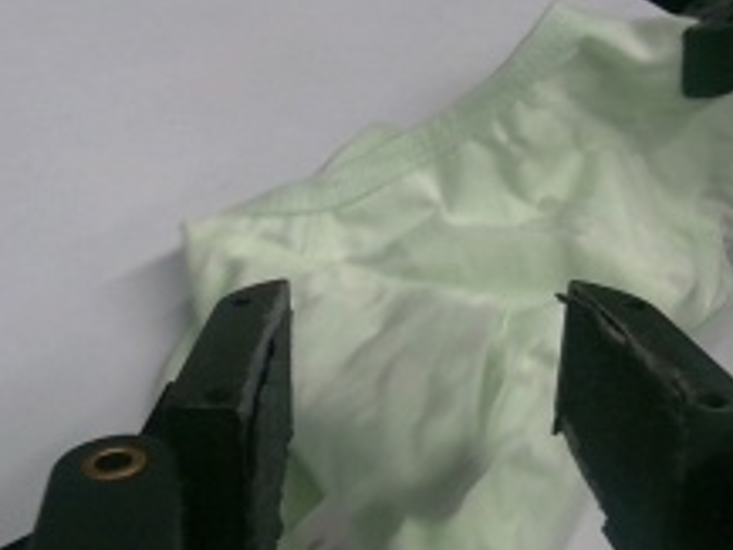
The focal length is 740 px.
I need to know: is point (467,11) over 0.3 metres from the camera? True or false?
True.
